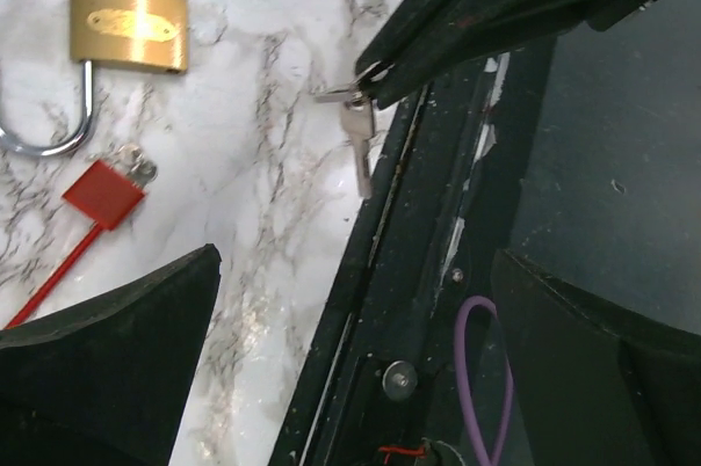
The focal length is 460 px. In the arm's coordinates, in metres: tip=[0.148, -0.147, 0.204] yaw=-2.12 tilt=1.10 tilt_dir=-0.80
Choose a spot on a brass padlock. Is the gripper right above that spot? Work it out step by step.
Brass padlock: at (122, 28)
Spot straight below the gripper: (249, 272)
Error right in the image ≈ -0.089 m
Error up in the image ≈ 0.149 m
Image right, in the arm's axes = (cos(yaw), sin(yaw)) = (cos(-2.12), sin(-2.12)) = (-0.522, -0.853)
Image up, in the arm's axes = (-sin(yaw), cos(yaw)) = (0.853, -0.522)
Move = error right * image right + error up * image up = -0.089 * (-0.522, -0.853) + 0.149 * (0.853, -0.522) = (0.174, -0.002) m
Target = tip + move = (0.148, -0.147) + (0.174, -0.002) = (0.322, -0.149) m
Distance to move = sqrt(0.174^2 + (-0.002)^2) = 0.174 m
Lined up (within 0.02 m)? 0.174 >= 0.02, so no
